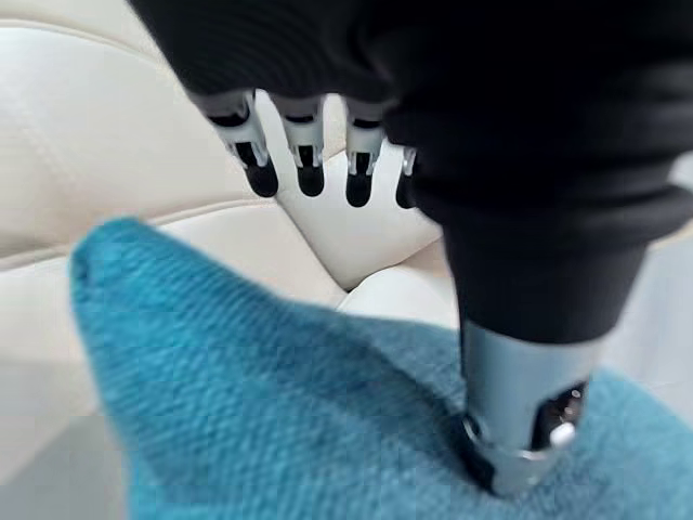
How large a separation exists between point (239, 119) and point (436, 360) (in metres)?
0.108

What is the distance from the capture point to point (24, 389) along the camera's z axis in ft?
0.552

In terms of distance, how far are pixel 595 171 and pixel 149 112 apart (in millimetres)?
429

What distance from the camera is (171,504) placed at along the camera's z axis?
9.1 centimetres

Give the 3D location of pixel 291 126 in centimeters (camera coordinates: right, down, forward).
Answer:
(-3.0, -6.8, 15.5)

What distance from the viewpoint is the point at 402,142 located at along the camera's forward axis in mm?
56

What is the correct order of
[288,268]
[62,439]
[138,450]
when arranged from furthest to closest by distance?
[288,268] → [62,439] → [138,450]

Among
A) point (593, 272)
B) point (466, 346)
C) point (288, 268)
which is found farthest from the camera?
point (288, 268)

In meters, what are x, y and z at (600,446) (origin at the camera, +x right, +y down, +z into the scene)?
(0.076, 0.055, 0.101)

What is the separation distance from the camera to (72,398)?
18.3 cm

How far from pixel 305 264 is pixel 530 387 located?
16.77 inches

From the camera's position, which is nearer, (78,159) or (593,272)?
(593,272)

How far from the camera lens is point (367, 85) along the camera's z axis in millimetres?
65

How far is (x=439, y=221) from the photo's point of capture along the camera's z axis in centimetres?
5.9

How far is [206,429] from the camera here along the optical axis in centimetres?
9.5

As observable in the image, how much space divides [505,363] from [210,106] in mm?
104

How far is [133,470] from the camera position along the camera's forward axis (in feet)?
0.324

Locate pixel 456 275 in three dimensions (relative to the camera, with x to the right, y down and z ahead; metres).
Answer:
(0.020, 0.001, 0.065)

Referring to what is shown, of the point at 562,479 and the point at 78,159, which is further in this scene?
the point at 78,159

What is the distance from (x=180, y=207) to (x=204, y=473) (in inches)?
11.69

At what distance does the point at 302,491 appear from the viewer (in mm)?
89

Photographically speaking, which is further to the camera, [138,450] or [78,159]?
[78,159]

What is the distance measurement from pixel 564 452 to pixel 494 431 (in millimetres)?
29
